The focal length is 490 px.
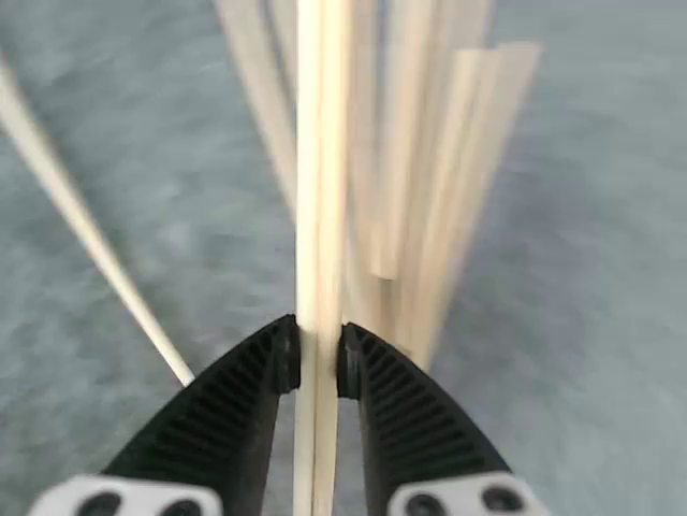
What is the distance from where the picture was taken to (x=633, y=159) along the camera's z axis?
24.5 centimetres

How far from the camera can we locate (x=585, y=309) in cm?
27.3

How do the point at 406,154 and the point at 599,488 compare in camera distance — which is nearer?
the point at 406,154

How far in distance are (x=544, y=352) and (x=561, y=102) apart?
0.445ft

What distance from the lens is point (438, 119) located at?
19.5 centimetres

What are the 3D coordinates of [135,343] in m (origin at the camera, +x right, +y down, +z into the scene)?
(-0.086, 0.038, 0.208)

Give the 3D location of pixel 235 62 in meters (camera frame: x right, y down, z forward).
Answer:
(-0.038, -0.070, 0.179)

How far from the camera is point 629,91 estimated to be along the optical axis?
0.754ft

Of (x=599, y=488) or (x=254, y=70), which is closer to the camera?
(x=254, y=70)

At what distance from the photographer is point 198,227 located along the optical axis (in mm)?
197

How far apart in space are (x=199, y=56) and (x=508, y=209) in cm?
15.2

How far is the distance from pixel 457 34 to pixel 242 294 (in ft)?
0.456

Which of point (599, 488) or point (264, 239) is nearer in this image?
point (264, 239)

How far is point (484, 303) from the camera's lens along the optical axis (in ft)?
0.827

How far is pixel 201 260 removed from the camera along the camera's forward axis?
0.202 m

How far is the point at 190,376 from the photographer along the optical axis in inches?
8.66

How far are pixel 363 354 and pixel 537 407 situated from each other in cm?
21.4

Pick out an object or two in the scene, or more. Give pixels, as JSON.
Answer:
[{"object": "held chopstick", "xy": [316, 158]}]
